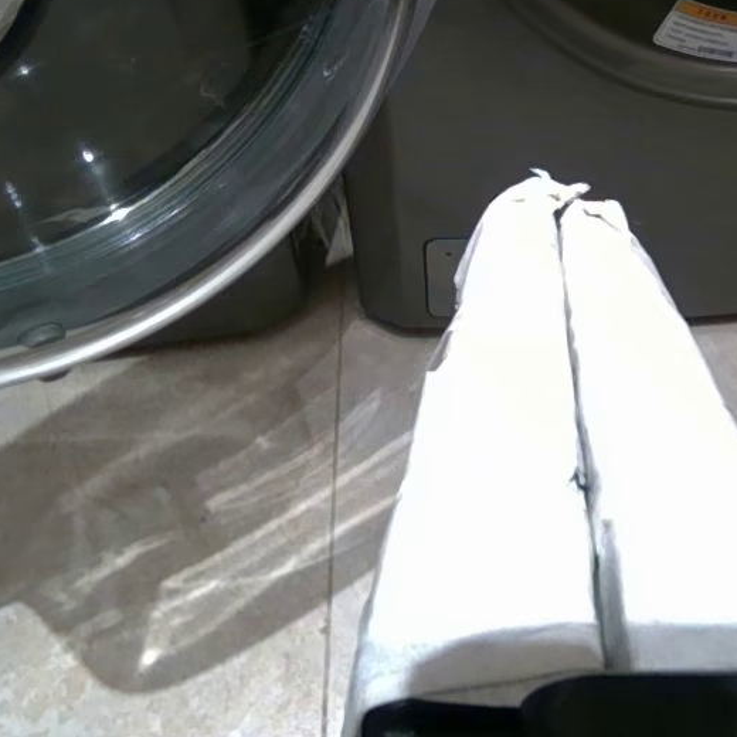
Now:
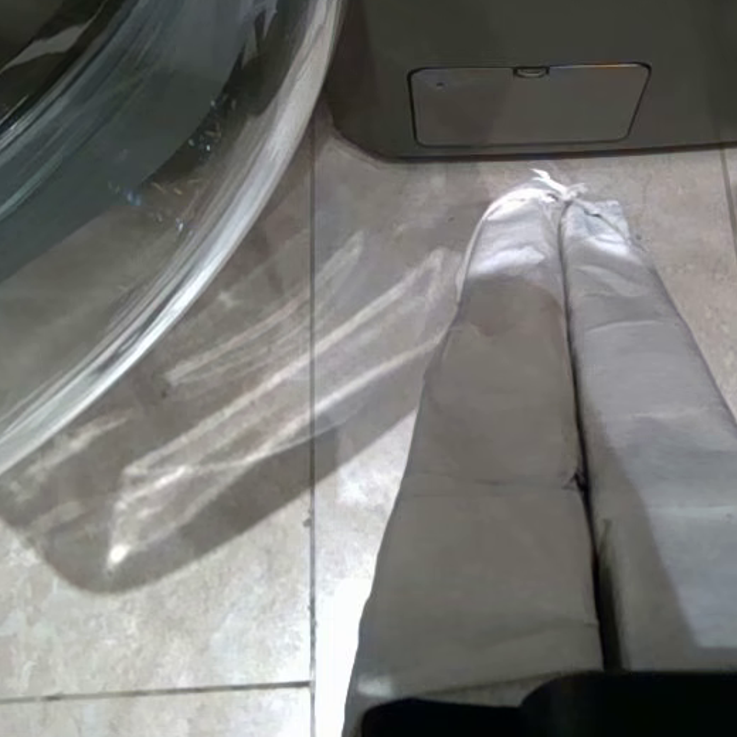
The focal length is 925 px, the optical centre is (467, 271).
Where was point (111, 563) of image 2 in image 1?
[142, 666]
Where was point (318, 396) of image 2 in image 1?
[337, 521]
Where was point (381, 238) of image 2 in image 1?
[397, 395]
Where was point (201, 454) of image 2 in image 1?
[232, 570]
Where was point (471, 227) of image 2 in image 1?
hidden
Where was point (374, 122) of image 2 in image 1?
[394, 293]
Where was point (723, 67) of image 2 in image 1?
[669, 242]
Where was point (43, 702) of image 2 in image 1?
out of view
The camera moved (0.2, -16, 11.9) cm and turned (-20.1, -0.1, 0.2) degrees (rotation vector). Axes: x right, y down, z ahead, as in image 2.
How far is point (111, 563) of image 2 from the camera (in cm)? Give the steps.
Same point in image 1: (142, 666)
Lens distortion: small
Corrected for the turn = (142, 666) rotated by (20.1, 0.1, -0.2) degrees = (170, 321)
Disparity in y = 321 − 563 = -242 px
Pixels from centre = 321 − 271 = 50 px
Depth = (focal length × move down − pixels from centre × move ahead) / disparity = (925 × (-16) − 50 × 11.9) / (-242) = (-14800 − 595) / (-242) = -15395 / (-242) = 63.6 cm
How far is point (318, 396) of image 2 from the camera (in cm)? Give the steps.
Same point in image 1: (337, 521)
Lens distortion: small
Corrected for the turn = (337, 521) rotated by (20.1, 0.1, -0.2) degrees = (343, 191)
Disparity in y = 191 − 396 = -205 px
Pixels from centre = 191 − 271 = -80 px
Depth = (focal length × move down − pixels from centre × move ahead) / disparity = (925 × (-16) − (-80) × 11.9) / (-205) = (-14800 − (-952)) / (-205) = -13848 / (-205) = 67.6 cm
